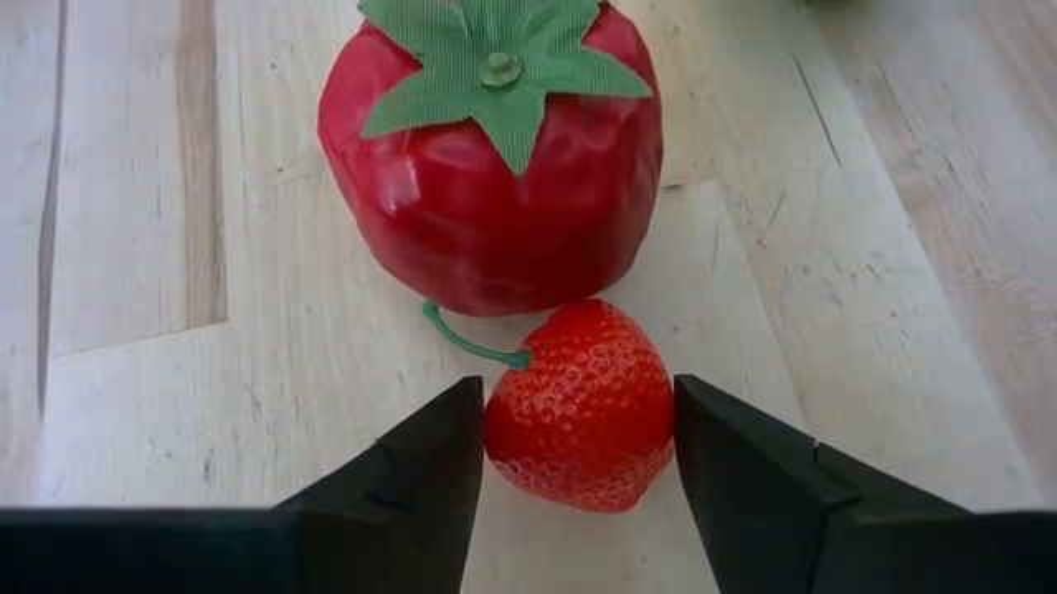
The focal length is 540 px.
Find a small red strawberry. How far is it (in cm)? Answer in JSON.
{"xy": [582, 405], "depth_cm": 9.3}
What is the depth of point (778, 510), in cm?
6.9
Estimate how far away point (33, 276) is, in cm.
13.5
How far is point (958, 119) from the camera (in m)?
0.15
